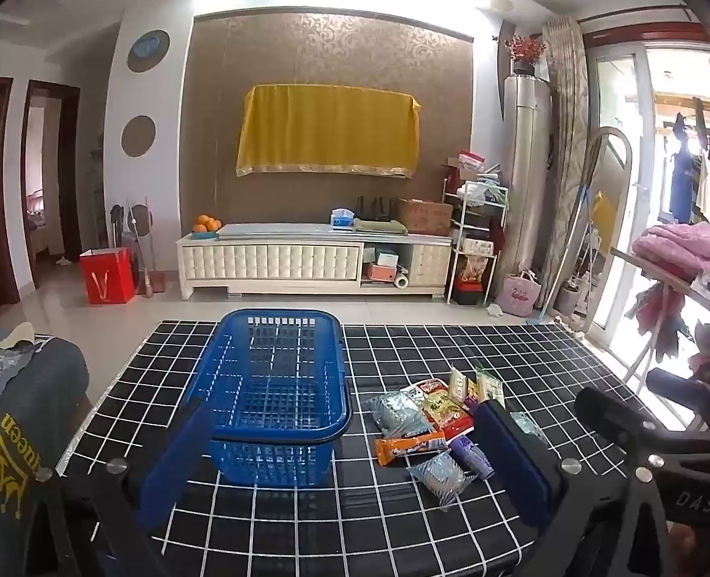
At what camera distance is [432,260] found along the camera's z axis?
1.919 meters

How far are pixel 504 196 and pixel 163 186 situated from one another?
7.499ft

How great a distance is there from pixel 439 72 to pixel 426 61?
0.123 metres

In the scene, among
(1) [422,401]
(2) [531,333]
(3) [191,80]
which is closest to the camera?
(1) [422,401]

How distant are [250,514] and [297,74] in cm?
219.5

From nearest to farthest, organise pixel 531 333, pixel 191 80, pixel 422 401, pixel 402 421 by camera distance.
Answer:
pixel 402 421 < pixel 422 401 < pixel 531 333 < pixel 191 80

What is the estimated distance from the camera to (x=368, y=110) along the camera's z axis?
174.7cm

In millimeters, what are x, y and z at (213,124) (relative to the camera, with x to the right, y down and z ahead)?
(-928, -1124, 1686)

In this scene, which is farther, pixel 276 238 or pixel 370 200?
pixel 370 200

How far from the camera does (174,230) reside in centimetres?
188.1

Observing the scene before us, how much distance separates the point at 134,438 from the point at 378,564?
0.372 metres

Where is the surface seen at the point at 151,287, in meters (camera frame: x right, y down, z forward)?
(-1.386, -0.028, 1.759)

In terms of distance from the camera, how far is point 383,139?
72.09 inches

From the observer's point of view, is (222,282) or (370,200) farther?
(370,200)

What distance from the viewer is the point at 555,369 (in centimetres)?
57.7

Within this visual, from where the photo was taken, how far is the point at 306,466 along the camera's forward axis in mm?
287

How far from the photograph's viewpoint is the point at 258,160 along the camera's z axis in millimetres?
1758

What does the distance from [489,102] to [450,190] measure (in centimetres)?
82.7

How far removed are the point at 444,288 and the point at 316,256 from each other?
0.875 meters

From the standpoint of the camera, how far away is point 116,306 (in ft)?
5.112

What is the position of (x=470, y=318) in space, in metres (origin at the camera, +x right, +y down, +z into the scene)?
(0.720, 0.179, 1.810)

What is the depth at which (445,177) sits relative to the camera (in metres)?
2.045

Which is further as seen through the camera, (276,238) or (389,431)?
(276,238)
